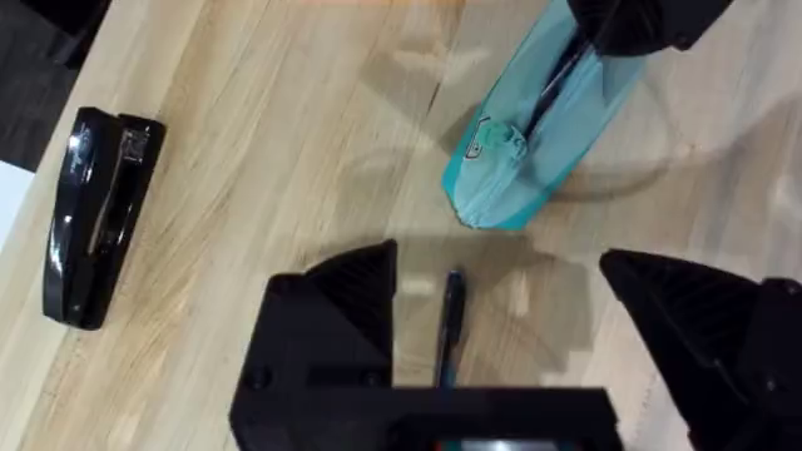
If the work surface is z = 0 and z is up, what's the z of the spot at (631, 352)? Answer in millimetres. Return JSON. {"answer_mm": 0}
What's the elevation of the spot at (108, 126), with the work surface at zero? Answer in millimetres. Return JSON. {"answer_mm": 52}
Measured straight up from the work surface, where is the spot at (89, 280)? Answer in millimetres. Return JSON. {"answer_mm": 22}
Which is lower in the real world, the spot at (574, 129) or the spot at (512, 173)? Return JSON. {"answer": "spot at (574, 129)"}
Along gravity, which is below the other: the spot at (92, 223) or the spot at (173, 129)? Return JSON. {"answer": "spot at (173, 129)"}
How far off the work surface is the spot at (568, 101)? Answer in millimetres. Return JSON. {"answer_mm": 76}
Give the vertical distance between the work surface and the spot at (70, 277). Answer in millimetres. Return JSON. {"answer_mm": 35}
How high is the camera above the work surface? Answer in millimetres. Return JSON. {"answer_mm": 371}
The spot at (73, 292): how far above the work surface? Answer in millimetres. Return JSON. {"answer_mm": 30}
